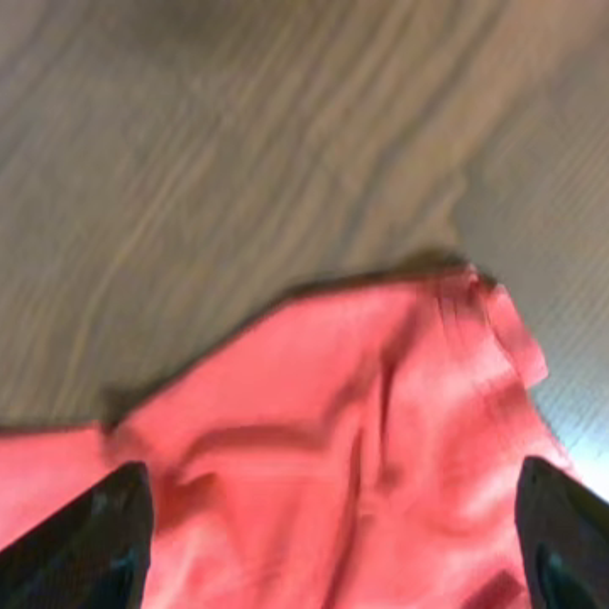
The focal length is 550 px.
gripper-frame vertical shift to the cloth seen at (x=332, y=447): Down by 0.104 m.
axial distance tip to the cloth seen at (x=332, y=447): 0.142 m.
